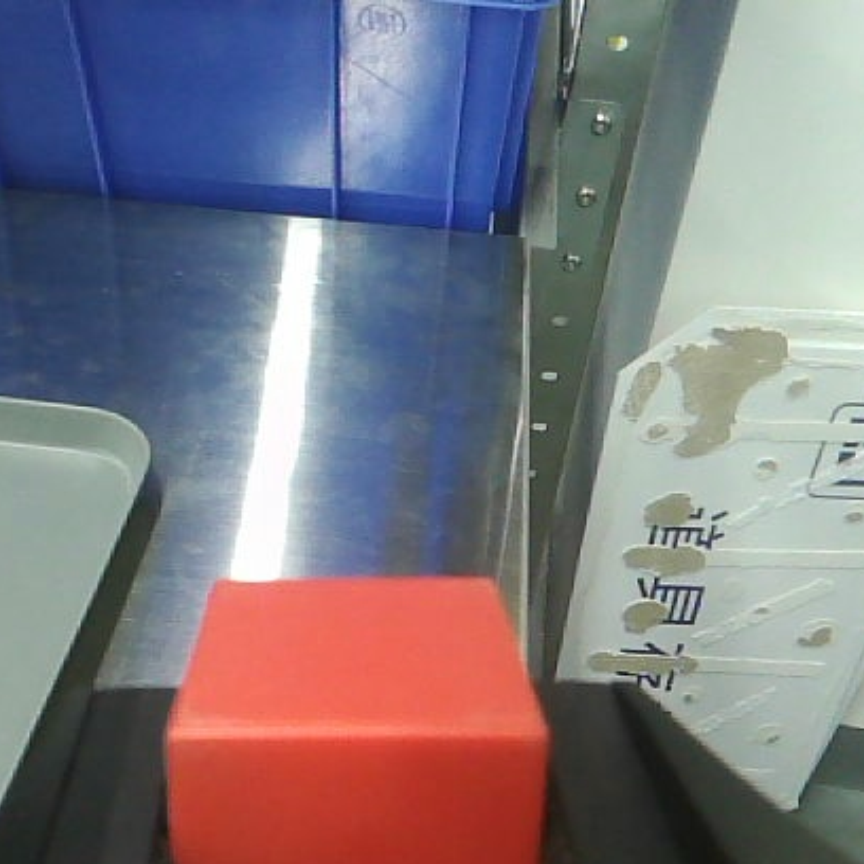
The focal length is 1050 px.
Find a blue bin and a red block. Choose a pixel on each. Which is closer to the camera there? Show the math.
Blue bin: pixel (378, 111), depth: about 54.9 cm
Red block: pixel (358, 740), depth: about 8.6 cm
Depths: 8.6 < 54.9
Closer: red block
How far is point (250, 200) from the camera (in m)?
0.598
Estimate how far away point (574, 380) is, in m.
0.769
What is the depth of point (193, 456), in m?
0.425
